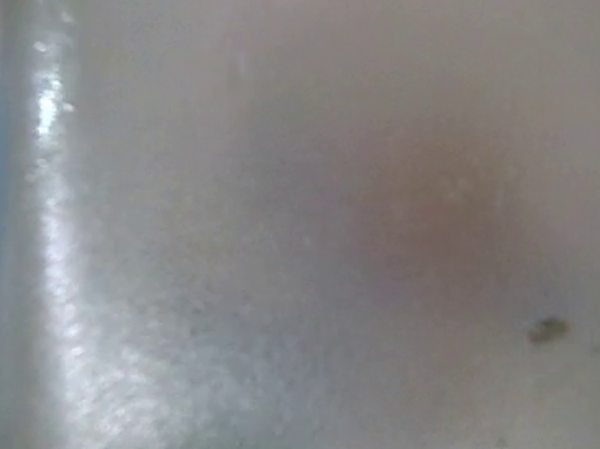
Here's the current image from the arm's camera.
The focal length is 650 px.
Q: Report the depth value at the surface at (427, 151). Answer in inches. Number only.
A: 2.3
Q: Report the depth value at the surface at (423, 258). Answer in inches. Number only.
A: 2.3
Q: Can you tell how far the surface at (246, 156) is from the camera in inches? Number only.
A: 2.4
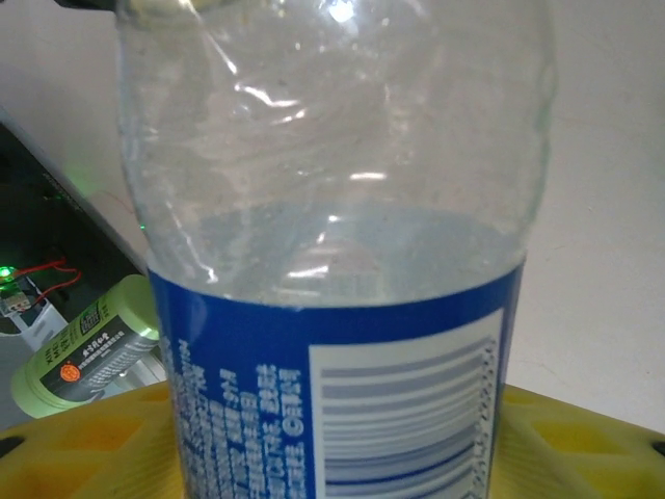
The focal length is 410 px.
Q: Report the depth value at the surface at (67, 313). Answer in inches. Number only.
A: 12.6
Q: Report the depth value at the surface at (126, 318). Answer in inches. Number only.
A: 10.1
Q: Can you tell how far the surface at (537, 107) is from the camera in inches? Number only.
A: 9.3
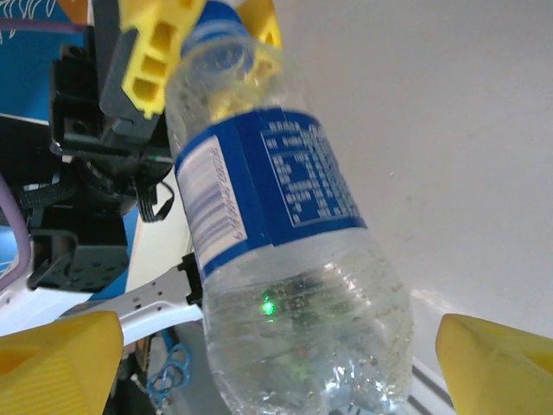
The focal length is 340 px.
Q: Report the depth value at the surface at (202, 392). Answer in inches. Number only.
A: 27.0
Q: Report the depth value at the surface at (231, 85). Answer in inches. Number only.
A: 4.2
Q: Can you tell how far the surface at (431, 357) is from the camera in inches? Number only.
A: 13.1
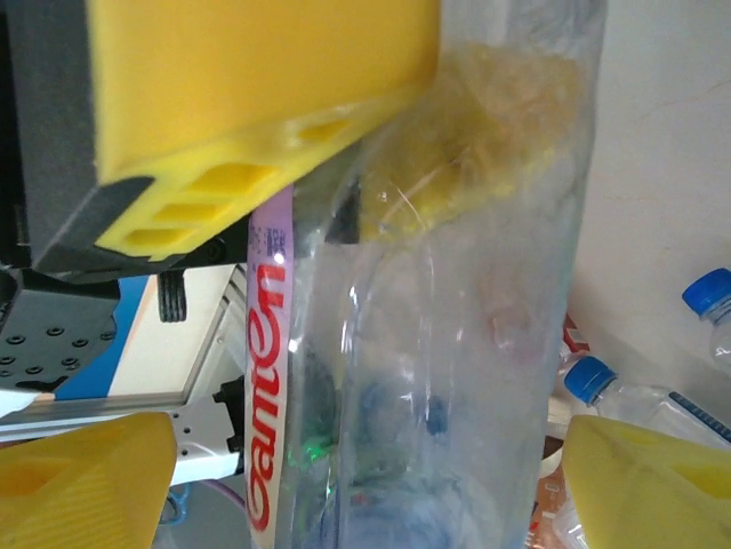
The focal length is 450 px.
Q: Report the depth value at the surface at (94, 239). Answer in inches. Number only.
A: 2.4
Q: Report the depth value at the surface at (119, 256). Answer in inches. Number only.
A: 2.9
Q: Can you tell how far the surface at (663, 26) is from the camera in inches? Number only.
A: 13.2
